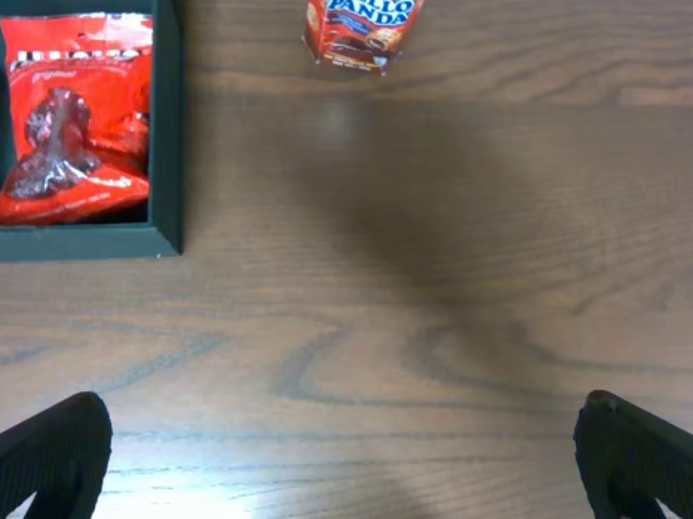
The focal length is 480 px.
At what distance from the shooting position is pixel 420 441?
1.081 feet

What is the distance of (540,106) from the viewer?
0.399 meters

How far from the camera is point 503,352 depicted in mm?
351

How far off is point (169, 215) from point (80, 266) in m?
0.079

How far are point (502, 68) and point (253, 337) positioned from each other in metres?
0.297

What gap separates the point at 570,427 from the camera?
1.139 feet

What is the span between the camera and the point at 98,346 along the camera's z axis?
1.016 feet

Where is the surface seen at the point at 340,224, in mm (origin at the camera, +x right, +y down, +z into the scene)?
(-4, -26, 352)

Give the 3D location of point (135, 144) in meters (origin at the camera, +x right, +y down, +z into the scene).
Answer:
(-0.141, -0.077, 0.318)

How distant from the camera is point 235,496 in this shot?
305mm

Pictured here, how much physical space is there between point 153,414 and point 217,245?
0.386 ft

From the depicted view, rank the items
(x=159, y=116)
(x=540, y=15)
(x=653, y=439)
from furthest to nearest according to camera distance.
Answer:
(x=540, y=15) > (x=159, y=116) > (x=653, y=439)

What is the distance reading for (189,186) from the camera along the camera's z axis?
34.0 centimetres

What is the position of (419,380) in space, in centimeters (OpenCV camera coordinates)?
(5.1, 8.4, 33.8)

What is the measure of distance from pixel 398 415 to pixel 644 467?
0.875 ft

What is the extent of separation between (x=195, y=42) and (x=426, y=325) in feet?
0.903

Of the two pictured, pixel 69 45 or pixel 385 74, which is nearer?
pixel 69 45

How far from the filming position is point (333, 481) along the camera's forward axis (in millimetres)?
316

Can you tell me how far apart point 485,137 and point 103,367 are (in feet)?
1.069

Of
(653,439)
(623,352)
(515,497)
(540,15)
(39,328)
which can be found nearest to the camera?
(653,439)

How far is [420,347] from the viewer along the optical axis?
34.2cm

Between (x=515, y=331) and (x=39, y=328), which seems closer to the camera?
(x=39, y=328)

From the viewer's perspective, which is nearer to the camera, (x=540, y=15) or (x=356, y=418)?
(x=356, y=418)
